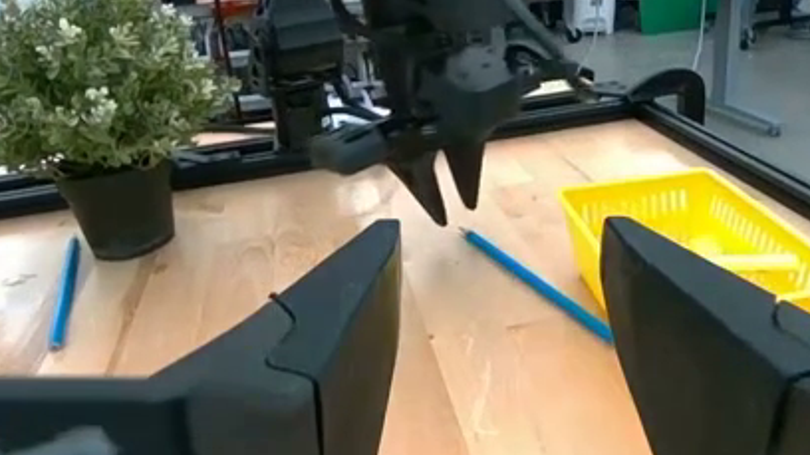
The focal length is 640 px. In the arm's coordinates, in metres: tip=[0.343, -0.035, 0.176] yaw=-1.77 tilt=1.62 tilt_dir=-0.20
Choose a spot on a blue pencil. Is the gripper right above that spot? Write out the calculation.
Blue pencil: pixel (535, 283)
Spot straight below the gripper: below the image
Gap right in the image ≈ 0.036 m
Gap up in the image ≈ 0.279 m
Image right, in the arm's axes = (cos(yaw), sin(yaw)) = (cos(-1.77), sin(-1.77)) = (-0.198, -0.980)
Image up, in the arm's axes = (-sin(yaw), cos(yaw)) = (0.980, -0.198)
Move = gap right × image right + gap up × image up = 0.036 × (-0.198, -0.980) + 0.279 × (0.980, -0.198) = (0.266, -0.091) m
Target = tip + move = (0.343, -0.035) + (0.266, -0.091) = (0.609, -0.126) m
Distance to move = √(0.266² + (-0.091)²) = 0.281 m
Lined up (within 0.02 m)? 0.281 ≥ 0.02, so no
